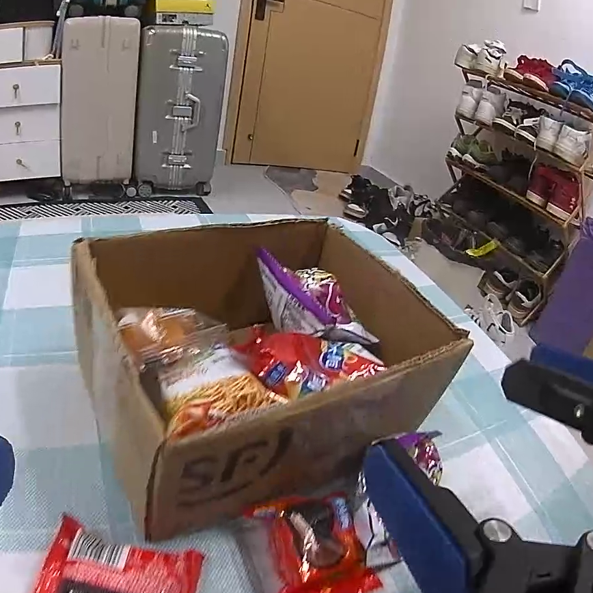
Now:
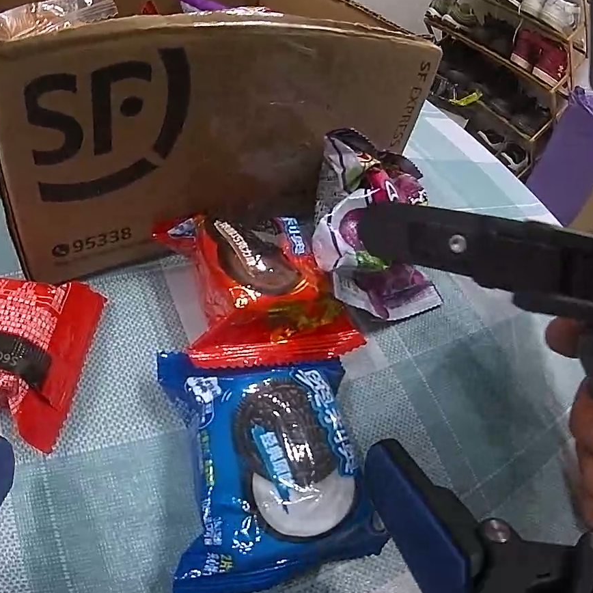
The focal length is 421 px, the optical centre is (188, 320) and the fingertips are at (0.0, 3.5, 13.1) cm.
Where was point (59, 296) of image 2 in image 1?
[180, 566]
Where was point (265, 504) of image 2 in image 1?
out of view
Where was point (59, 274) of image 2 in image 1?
[171, 537]
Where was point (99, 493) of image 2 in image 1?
out of view
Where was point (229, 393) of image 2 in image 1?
out of view
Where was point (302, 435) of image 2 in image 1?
out of view
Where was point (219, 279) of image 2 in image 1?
[292, 559]
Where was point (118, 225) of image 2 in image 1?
[218, 512]
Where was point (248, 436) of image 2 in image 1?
out of view
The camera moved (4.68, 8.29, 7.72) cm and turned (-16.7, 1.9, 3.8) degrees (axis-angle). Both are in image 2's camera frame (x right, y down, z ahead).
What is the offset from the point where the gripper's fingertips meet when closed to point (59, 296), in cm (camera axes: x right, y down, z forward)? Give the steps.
Match in image 1: (180, 566)
Lens distortion: too large to triangulate
Estimated depth ≈ 15.5 cm
Right of the camera ≈ -4.9 cm
Down from the camera ≈ -0.9 cm
Offset = (right, down, depth) - fingertips = (-4.9, -0.9, 15.5) - (0.0, 3.5, 13.1) = (-4.9, -4.4, 2.4) cm
Between the fingers? no
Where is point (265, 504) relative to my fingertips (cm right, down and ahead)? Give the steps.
Match in image 1: out of view, so can't triangulate
Estimated depth ≈ 11.9 cm
Right of the camera ≈ 2.4 cm
Down from the camera ≈ 5.7 cm
Offset = (right, down, depth) - fingertips = (2.4, 5.7, 11.9) - (0.0, 3.5, 13.1) = (2.4, 2.2, -1.2) cm
Between the fingers? maybe
